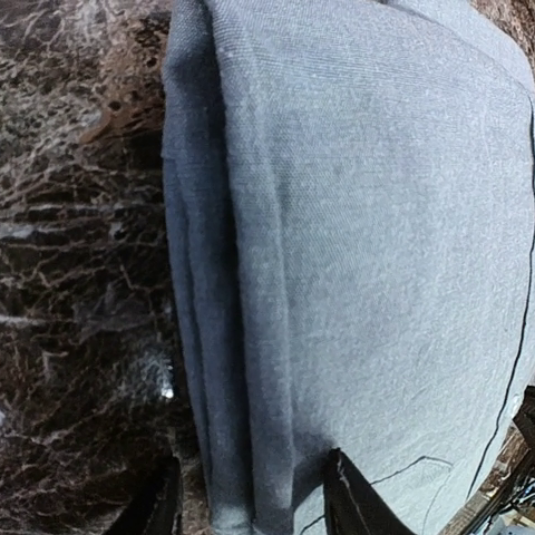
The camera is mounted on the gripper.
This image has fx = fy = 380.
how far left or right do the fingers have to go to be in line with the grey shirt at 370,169 right: 2.3 cm
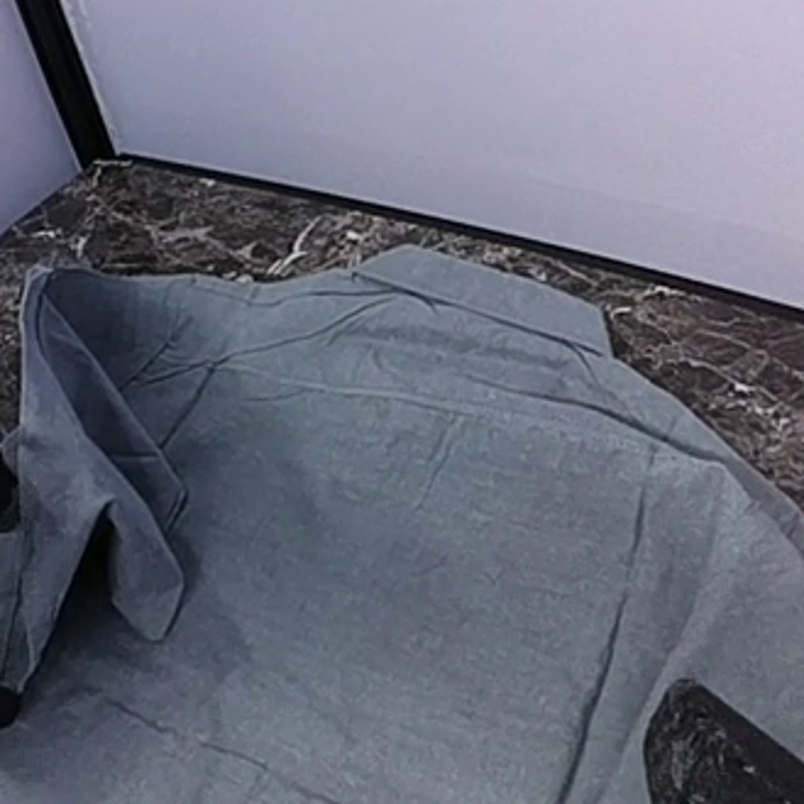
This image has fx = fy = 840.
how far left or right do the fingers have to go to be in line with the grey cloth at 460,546 right: 8.2 cm
